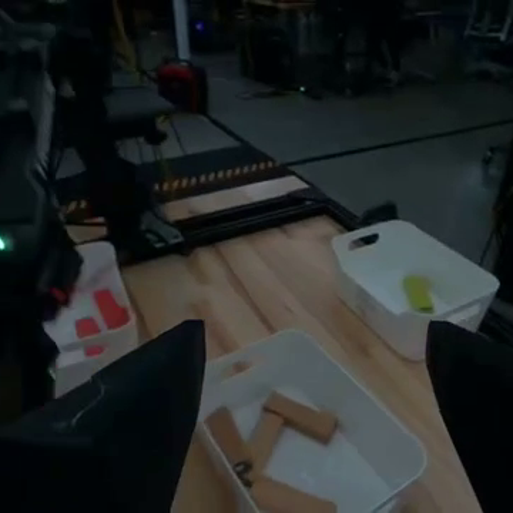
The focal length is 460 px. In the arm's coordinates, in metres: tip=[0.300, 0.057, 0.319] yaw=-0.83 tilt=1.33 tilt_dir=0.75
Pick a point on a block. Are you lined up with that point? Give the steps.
Block: at (311, 421)
Where the gripper would land, going straight down: below the image
Error right in the image ~ 0.014 m
Error up in the image ~ 0.212 m
Image right, in the arm's axes = (cos(yaw), sin(yaw)) = (cos(-0.83), sin(-0.83)) = (0.675, -0.738)
Image up, in the arm's axes = (-sin(yaw), cos(yaw)) = (0.738, 0.675)
Move = error right * image right + error up * image up = 0.014 * (0.675, -0.738) + 0.212 * (0.738, 0.675) = (0.166, 0.133) m
New position = tip + move = (0.300, 0.057) + (0.166, 0.133) = (0.466, 0.190) m
Length of the move = sqrt(0.166**2 + 0.133**2) = 0.213 m
Lined up (within 0.02 m)? 0.213 >= 0.02, so no
